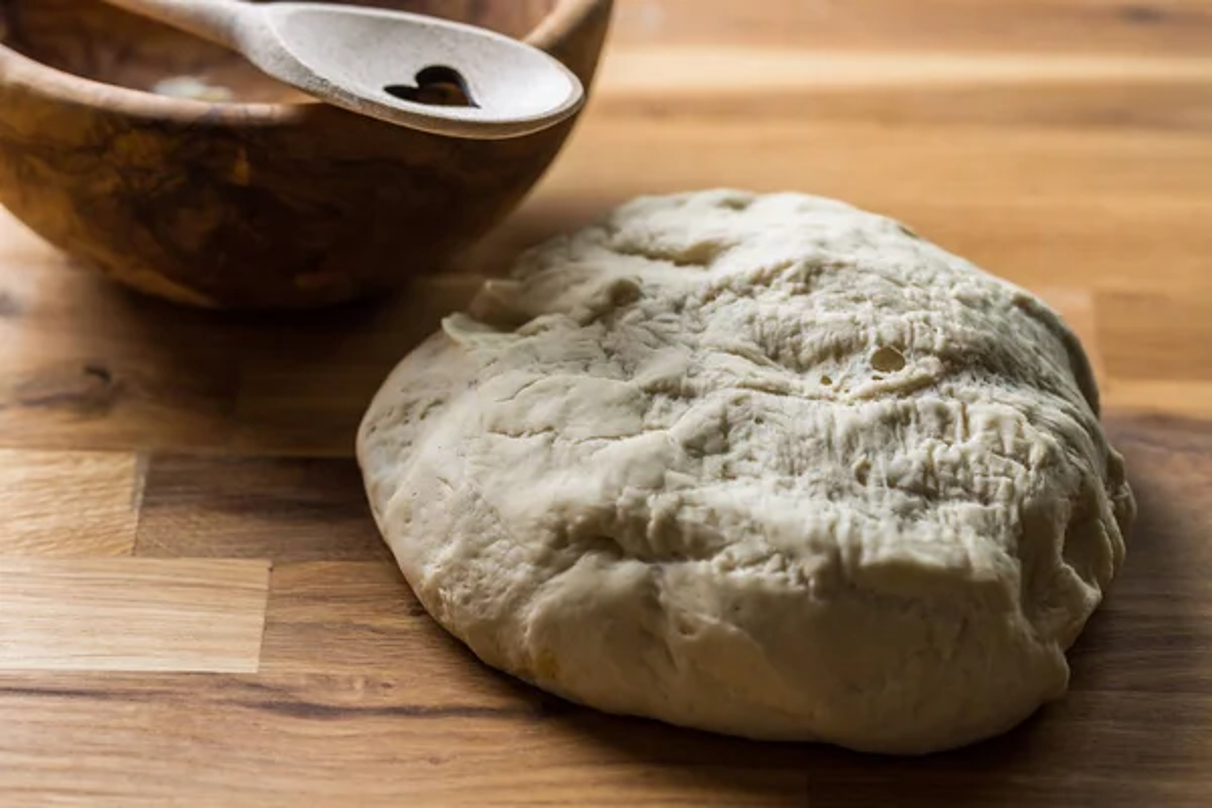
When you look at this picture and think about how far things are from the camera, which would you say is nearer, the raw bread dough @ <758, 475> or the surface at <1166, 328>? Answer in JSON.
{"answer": "raw bread dough @ <758, 475>"}

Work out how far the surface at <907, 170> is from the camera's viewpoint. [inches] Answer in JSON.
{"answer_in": 28.2}

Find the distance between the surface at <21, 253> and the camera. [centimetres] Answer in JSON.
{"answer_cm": 67.3}

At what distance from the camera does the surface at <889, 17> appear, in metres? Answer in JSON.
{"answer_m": 0.787}

